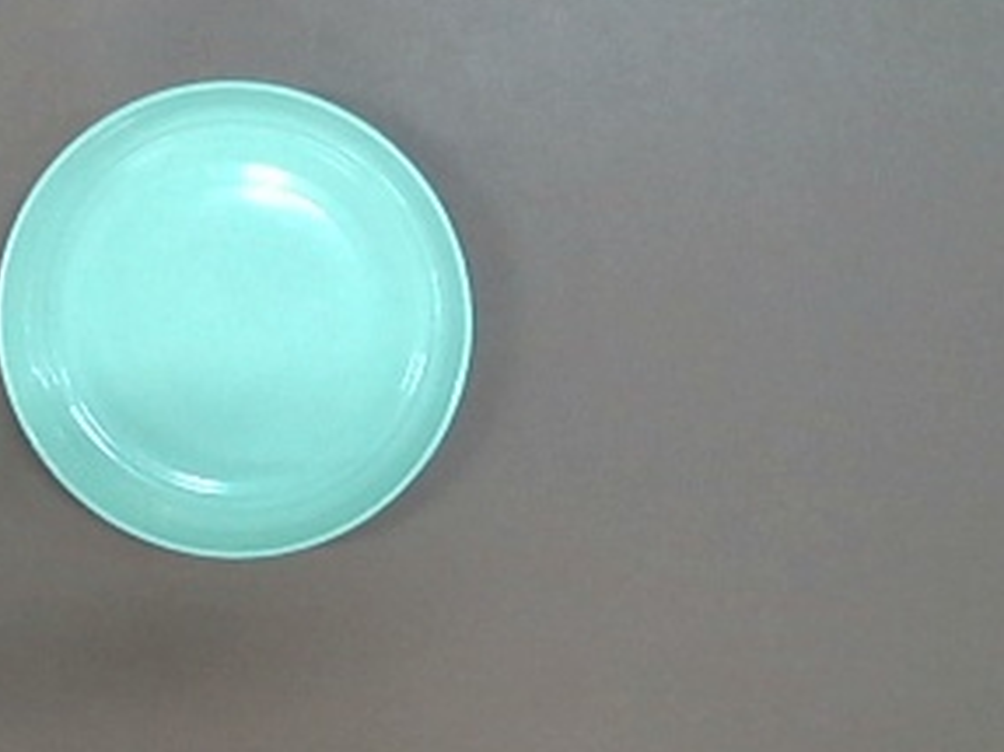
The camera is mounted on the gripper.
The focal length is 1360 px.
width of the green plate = 20cm
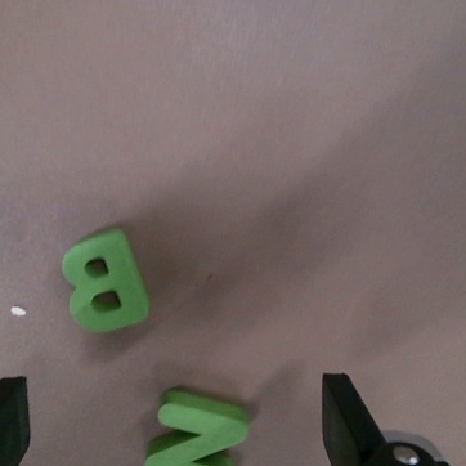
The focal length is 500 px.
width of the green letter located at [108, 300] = 2cm
